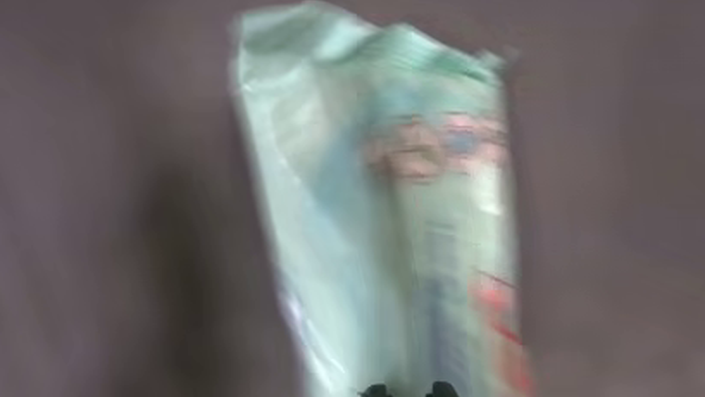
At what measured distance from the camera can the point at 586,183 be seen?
162 mm

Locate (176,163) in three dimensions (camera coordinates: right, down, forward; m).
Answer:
(-0.045, -0.009, 0.150)

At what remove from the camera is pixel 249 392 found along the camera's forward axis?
168 mm

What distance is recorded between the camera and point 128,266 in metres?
0.156

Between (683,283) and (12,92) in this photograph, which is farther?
(683,283)

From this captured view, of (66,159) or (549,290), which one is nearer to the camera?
(66,159)

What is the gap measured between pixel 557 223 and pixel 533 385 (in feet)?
0.183

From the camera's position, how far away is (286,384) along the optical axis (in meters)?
0.169

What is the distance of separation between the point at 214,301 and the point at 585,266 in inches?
4.40

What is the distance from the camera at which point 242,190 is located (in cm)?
15.3

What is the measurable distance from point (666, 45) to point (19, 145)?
0.174 meters

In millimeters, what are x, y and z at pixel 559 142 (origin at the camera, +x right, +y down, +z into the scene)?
(60, -16, 157)

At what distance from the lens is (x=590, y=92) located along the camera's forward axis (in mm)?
155

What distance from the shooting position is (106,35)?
0.141 metres

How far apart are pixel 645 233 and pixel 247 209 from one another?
122 millimetres

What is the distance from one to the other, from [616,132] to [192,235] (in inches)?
4.89

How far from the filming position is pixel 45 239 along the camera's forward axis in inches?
5.99

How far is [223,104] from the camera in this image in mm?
147

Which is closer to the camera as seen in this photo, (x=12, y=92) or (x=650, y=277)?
(x=12, y=92)

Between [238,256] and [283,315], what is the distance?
22 millimetres

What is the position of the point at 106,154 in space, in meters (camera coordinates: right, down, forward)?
(-0.061, -0.011, 0.148)
